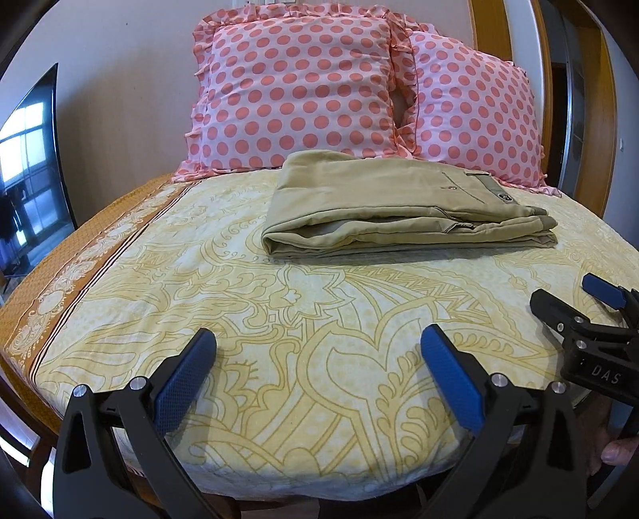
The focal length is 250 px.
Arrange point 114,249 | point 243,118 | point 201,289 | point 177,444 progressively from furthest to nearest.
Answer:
point 243,118 > point 114,249 > point 201,289 > point 177,444

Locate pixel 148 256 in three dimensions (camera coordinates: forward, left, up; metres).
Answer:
(0.184, 0.154, 0.005)

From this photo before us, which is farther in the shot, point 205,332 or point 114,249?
point 114,249

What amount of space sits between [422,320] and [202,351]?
0.367 feet

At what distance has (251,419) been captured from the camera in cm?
8.2

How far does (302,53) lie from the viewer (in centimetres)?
36.7

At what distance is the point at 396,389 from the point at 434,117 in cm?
54.2

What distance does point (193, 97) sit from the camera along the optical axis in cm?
46.4

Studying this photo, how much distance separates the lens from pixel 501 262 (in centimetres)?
16.7

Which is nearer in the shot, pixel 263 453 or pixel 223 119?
pixel 263 453

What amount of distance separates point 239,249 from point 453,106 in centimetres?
51.1

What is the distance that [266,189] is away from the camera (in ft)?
1.034

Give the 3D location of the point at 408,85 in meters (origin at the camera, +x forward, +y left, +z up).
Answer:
(0.448, -0.214, 0.421)

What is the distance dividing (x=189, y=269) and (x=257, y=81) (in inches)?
16.81

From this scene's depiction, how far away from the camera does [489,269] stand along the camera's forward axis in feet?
0.526

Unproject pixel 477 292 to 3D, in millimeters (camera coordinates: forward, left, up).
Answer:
(139, -106, -21)

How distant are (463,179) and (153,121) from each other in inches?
29.19

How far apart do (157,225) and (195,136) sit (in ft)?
1.097

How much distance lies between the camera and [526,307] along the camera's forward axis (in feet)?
0.401

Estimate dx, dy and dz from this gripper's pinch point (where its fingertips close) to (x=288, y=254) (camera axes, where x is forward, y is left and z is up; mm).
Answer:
(47, 22, 39)

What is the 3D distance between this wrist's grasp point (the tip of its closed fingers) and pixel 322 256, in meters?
0.060

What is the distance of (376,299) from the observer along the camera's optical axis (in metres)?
0.140

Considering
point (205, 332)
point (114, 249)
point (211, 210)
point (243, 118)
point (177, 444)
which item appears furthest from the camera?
point (243, 118)

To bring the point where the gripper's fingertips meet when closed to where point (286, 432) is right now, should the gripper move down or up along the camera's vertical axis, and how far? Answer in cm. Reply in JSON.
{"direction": "down", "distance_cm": 3.3}

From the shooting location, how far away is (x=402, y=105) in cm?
49.1

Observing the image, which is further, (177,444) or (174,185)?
(174,185)

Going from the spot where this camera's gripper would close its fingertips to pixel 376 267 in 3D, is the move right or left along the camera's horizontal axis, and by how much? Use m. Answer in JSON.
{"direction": "right", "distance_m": 0.040}
